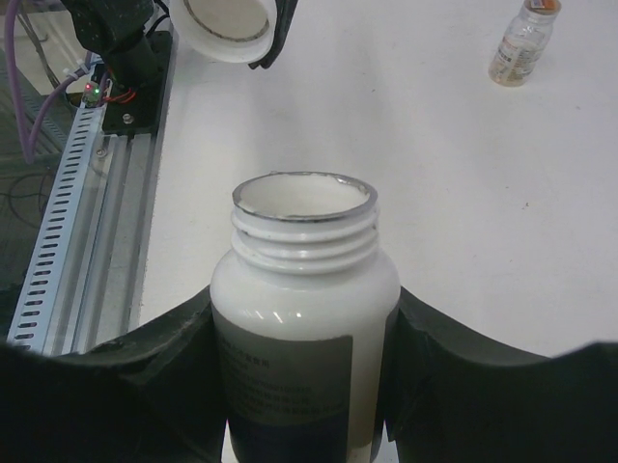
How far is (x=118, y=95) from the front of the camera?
50.0cm

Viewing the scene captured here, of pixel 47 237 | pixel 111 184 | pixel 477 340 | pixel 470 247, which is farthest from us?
pixel 111 184

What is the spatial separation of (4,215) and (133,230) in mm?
729

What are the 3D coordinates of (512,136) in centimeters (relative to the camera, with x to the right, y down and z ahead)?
(24.4, -11.8, 45.1)

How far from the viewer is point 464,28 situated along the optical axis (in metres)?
0.553

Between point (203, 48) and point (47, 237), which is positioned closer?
point (203, 48)

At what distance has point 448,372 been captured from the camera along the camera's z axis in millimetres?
65

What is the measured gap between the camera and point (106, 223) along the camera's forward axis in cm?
41.5

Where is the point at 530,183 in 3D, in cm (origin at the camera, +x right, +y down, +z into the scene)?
(24.6, -5.7, 41.7)

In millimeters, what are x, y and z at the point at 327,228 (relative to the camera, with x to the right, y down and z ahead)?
(4, -1, 79)

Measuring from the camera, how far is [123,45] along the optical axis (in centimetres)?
45.4

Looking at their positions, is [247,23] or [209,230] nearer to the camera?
[247,23]

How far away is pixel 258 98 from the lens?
0.495m

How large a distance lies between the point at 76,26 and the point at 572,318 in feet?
1.962

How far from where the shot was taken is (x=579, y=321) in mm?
343

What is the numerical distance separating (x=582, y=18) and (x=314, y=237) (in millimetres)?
706

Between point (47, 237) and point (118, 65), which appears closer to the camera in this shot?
point (47, 237)

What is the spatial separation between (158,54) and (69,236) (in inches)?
11.68

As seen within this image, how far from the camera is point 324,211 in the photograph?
0.101m

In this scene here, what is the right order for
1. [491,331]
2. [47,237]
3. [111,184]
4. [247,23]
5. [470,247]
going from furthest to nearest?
[111,184]
[47,237]
[470,247]
[491,331]
[247,23]

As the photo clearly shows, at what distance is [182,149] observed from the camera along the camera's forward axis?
45.9cm

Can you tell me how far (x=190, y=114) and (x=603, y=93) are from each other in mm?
535

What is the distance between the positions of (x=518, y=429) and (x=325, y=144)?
0.427 metres
